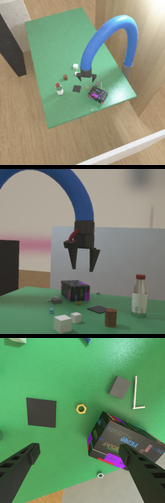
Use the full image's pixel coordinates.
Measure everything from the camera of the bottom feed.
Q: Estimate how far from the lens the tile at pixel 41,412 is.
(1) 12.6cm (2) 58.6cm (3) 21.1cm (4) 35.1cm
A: (3) 21.1cm
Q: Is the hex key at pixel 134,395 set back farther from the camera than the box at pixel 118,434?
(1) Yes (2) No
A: (1) Yes
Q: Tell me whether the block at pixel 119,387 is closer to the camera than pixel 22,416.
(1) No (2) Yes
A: (2) Yes
